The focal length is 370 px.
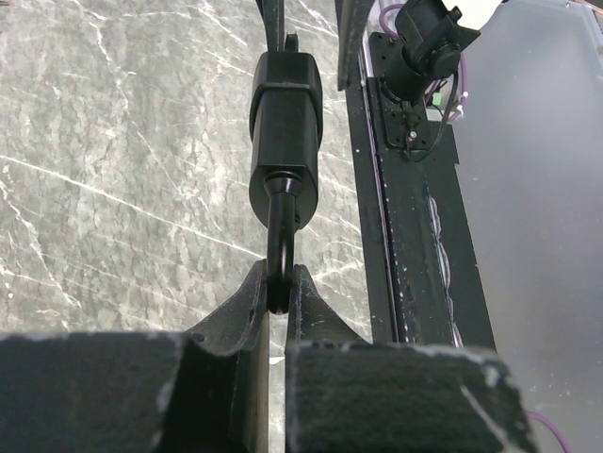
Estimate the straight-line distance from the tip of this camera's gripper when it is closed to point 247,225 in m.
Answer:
0.28

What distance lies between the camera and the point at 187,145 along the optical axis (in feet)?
1.42

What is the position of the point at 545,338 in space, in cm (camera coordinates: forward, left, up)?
(46.5, -31.3, -13.9)

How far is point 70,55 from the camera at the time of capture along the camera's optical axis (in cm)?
43.3

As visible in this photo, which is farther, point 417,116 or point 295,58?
point 417,116

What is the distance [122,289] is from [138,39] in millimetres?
317

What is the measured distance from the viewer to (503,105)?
58.7 centimetres

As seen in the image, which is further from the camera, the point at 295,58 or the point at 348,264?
the point at 348,264

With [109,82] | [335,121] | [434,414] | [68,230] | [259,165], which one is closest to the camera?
[434,414]

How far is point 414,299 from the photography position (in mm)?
439

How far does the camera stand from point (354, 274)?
432 mm

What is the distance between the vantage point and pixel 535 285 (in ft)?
1.60

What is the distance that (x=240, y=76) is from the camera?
0.48m

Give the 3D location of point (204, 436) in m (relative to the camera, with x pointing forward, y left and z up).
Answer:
(0.047, 0.012, -0.026)

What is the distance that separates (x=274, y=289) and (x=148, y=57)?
0.45 metres

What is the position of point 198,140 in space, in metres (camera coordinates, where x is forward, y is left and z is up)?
(0.438, 0.121, 0.105)

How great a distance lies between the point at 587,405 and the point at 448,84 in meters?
0.47

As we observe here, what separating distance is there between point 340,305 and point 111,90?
0.37m

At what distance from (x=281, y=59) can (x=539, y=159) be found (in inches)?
22.80

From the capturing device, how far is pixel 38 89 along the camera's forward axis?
0.41 meters

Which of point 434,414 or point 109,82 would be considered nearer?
point 434,414

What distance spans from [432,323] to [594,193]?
0.38 metres

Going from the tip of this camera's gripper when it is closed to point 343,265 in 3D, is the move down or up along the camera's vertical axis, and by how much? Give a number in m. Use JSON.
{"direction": "down", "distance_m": 0.025}

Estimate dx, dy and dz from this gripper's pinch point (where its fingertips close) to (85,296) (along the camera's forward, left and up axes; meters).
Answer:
(0.205, 0.203, -0.048)

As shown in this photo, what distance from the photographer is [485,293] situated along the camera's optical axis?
0.47m

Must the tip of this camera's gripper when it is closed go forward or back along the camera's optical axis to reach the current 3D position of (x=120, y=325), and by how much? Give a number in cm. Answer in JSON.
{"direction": "forward", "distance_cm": 20.5}

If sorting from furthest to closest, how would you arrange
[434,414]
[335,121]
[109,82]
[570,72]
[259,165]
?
[570,72]
[335,121]
[109,82]
[259,165]
[434,414]
